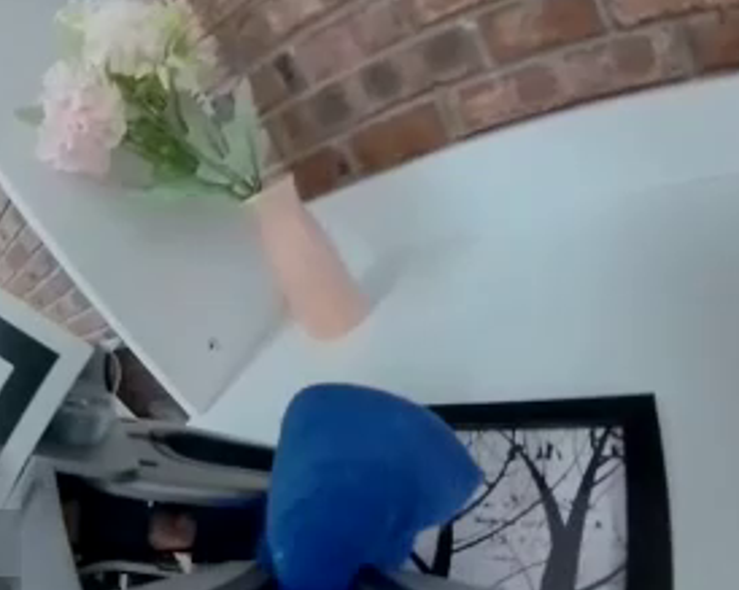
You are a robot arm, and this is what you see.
### Find the distance between the point at 211,119 and the point at 478,257.
a: 232 millimetres b: 442 millimetres
a

### If you measured from the camera, would the blue cloth at 346,478 or the point at 300,57 be closer?
a: the point at 300,57 b: the blue cloth at 346,478
b

### How far does the point at 211,119 lie from the point of view of this shot?
a: 140 millimetres b: 254 millimetres
b

